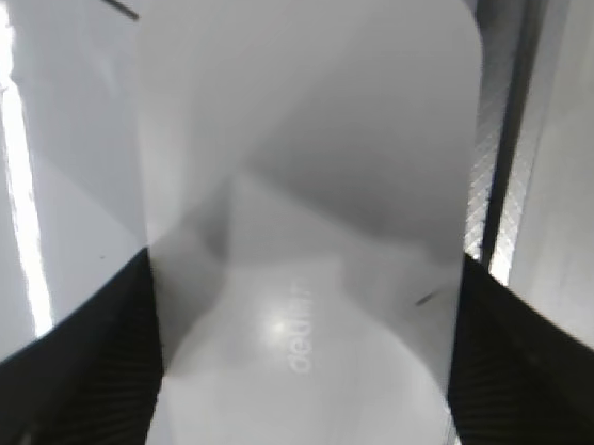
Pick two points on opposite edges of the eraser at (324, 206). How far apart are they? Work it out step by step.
Real size ~ 6.1 cm
Edge pixels: (145, 206), (466, 206)
Size in pixels = 466 - 145 = 321 px
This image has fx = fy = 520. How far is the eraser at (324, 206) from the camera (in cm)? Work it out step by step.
Distance = focal length * real size / size in pixels = 520 * 6.1 / 321 = 9.9 cm
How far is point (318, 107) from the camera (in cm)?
9.3
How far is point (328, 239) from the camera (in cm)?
10.0
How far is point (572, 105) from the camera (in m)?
0.122
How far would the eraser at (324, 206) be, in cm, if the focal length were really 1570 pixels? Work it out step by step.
Distance = focal length * real size / size in pixels = 1570 * 6.1 / 321 = 29.8 cm
